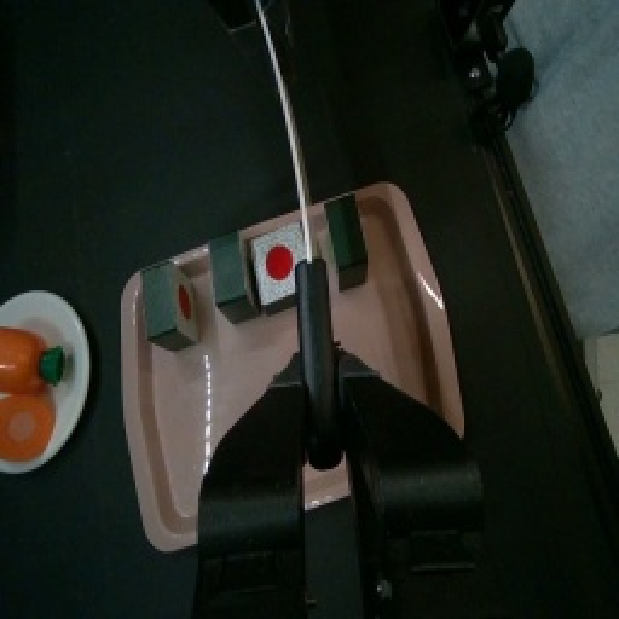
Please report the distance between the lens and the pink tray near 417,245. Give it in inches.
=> 9.9 inches
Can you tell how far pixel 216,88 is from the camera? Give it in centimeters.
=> 30.2 centimeters
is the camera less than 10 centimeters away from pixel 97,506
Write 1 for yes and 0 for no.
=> 0
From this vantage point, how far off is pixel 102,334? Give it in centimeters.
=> 27.8 centimeters
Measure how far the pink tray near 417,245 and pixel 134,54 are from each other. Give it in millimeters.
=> 263 millimeters
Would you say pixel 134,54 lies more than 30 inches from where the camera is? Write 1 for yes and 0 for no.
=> 0
